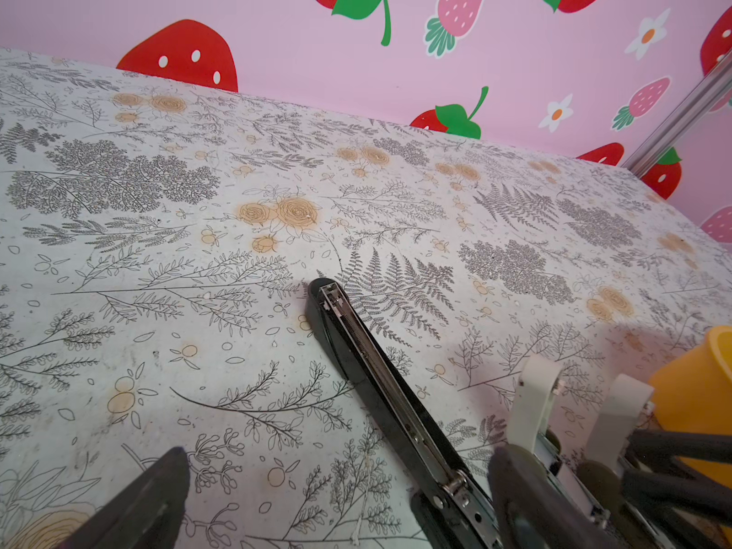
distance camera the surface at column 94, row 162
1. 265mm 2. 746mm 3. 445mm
1
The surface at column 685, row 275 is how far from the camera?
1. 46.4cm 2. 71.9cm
1
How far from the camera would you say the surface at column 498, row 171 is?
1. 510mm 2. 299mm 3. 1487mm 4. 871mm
1
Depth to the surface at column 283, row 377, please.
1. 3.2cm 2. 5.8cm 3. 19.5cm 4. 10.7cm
3
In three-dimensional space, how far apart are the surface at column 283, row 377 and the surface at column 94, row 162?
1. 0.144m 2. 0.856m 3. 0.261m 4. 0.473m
3
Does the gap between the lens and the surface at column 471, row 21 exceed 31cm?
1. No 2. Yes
2
